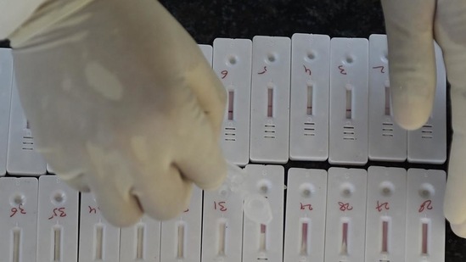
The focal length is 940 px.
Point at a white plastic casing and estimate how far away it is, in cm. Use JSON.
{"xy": [310, 97], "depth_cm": 52.7}
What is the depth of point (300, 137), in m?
0.524
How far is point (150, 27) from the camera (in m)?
0.419
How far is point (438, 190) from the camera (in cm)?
52.4
